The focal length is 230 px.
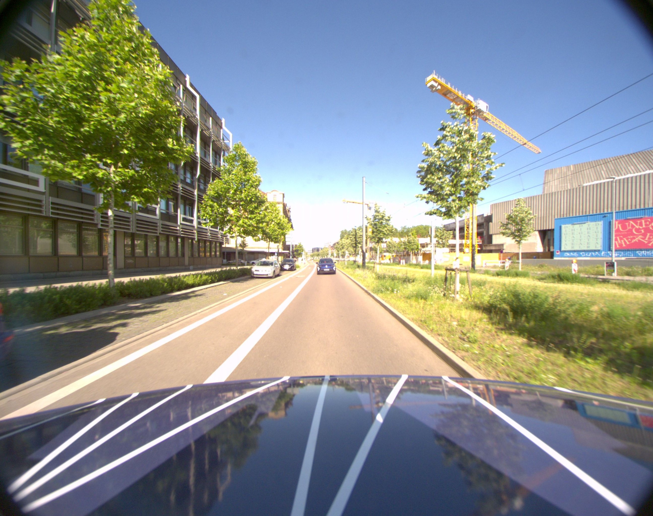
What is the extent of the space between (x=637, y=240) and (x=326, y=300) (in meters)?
48.6

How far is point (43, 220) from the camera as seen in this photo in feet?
41.9

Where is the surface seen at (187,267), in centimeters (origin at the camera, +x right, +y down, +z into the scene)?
(-1517, 76, 2484)

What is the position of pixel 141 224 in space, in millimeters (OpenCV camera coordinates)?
(-15433, -2991, 19011)

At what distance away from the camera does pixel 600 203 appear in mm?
47745

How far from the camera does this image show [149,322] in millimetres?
6090

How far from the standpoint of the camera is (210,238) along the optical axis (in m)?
27.2

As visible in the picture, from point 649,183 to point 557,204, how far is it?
507 inches

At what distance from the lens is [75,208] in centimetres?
1333

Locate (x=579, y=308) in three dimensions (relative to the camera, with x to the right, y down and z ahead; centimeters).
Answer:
(685, 129, 623)

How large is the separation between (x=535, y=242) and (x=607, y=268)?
46.2 meters

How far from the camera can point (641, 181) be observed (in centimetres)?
4311

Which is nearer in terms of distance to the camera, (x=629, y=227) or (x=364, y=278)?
(x=364, y=278)

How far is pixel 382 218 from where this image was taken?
58.9 ft

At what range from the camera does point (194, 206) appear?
24.4 m

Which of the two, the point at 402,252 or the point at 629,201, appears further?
the point at 402,252

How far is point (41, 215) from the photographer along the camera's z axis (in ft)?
38.9

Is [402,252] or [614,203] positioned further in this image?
[402,252]

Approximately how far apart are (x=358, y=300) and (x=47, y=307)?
8.56 meters

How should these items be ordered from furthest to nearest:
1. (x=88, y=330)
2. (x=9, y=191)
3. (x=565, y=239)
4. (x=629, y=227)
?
(x=565, y=239)
(x=629, y=227)
(x=9, y=191)
(x=88, y=330)

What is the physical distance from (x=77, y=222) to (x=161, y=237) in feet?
23.7

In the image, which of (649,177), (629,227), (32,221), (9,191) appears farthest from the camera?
(649,177)

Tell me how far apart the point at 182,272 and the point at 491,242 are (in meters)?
82.2
